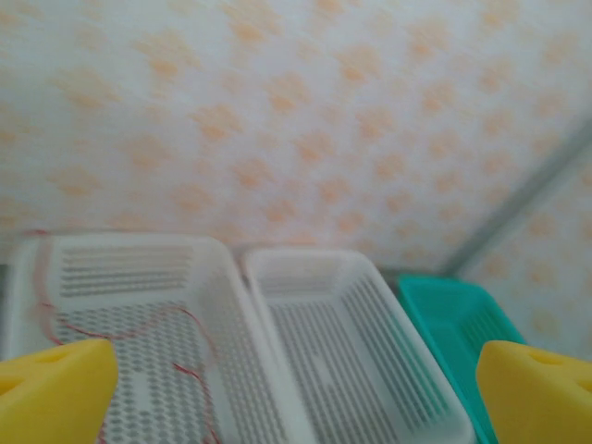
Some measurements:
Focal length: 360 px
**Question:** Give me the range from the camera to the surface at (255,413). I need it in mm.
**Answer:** Around 434 millimetres.

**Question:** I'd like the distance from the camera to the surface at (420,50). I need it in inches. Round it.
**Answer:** Around 18 inches.

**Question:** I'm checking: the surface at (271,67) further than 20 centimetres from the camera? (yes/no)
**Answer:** Yes.

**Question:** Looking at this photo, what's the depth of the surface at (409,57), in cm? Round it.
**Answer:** Around 46 centimetres.

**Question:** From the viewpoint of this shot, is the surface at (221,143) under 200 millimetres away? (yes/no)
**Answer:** No.

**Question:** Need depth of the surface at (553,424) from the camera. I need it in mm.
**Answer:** Around 69 millimetres.

